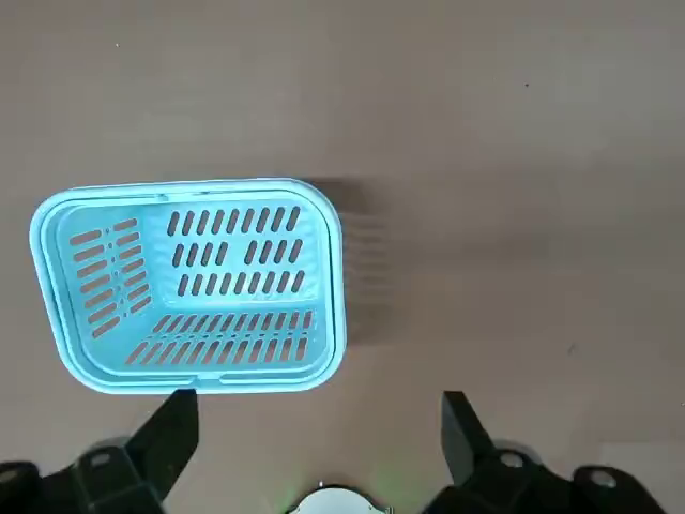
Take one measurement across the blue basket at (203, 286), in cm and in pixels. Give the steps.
True size ≈ 32.1 cm
Opposite edges: (43, 293), (341, 282)
Size in the image = √((341 − 43)² + (293 − 282)²) = 298 px
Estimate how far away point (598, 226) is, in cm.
58.5
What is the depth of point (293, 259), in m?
0.61
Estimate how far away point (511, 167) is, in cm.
56.6
